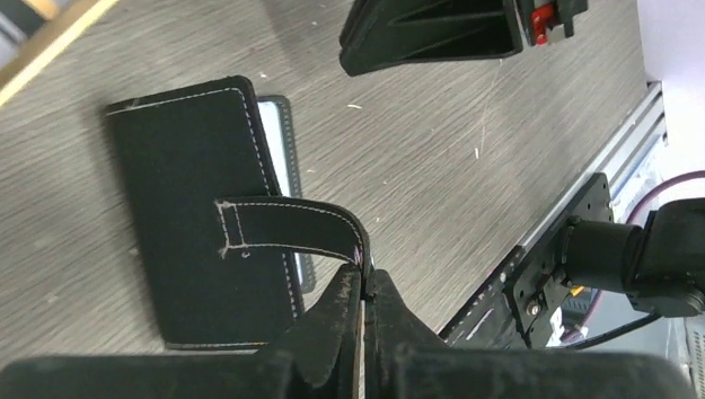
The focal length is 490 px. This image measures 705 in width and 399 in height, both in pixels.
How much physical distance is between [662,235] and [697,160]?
35.0 cm

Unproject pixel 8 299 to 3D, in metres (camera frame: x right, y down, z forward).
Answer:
(-0.128, 0.037, 0.183)

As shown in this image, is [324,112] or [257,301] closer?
[257,301]

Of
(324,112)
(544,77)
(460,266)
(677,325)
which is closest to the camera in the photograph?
(324,112)

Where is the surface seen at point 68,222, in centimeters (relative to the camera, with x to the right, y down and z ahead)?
(-11.2, 0.9, 19.5)

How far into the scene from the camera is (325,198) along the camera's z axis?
277 millimetres

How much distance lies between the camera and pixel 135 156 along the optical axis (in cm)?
19.5

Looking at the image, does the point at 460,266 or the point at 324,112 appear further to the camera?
the point at 460,266

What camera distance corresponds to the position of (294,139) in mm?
261

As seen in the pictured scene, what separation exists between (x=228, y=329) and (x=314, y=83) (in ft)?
0.451

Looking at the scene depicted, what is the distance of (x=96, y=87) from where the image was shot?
0.199 metres

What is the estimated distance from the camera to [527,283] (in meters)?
0.411

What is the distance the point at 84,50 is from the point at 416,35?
5.28 inches

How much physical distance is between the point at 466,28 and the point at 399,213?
5.48 inches

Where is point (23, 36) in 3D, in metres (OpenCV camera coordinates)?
(-0.113, -0.056, 0.171)

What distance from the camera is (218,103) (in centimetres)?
17.5

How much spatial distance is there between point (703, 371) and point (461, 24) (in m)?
0.845

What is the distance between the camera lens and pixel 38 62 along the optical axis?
150mm

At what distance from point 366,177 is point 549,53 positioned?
0.244 meters

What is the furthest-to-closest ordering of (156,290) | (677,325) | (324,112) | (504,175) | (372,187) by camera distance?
(677,325) > (504,175) > (372,187) > (324,112) > (156,290)

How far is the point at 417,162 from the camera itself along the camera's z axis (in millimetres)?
326

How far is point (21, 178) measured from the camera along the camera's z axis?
0.184 meters

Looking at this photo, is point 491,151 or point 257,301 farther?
point 491,151
